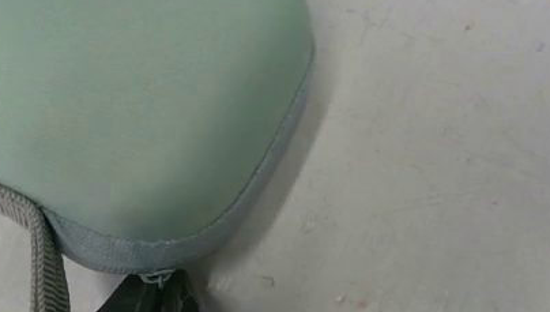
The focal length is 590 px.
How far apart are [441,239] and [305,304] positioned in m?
0.038

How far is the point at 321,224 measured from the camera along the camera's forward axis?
6.09 inches

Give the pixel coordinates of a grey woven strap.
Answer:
(45, 273)

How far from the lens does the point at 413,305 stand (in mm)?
150

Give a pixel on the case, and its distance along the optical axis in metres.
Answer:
(19, 27), 0.115 metres

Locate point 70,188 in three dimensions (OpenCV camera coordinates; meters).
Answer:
(-0.040, 0.006, 0.110)

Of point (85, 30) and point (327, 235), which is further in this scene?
point (327, 235)

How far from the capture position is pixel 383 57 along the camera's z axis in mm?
167

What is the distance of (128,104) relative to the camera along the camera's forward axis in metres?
0.112

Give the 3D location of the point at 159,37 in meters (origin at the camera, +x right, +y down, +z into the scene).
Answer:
(-0.023, -0.023, 0.115)

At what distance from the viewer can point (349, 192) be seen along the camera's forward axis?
157 mm

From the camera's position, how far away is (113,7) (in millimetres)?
116

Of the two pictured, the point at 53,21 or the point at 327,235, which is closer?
the point at 53,21

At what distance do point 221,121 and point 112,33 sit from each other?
0.092 ft

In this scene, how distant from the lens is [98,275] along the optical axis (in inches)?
5.82

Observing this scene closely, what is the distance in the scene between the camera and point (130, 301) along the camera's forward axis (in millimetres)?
109

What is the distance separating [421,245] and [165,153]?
0.076 m

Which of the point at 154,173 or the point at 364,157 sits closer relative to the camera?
the point at 154,173
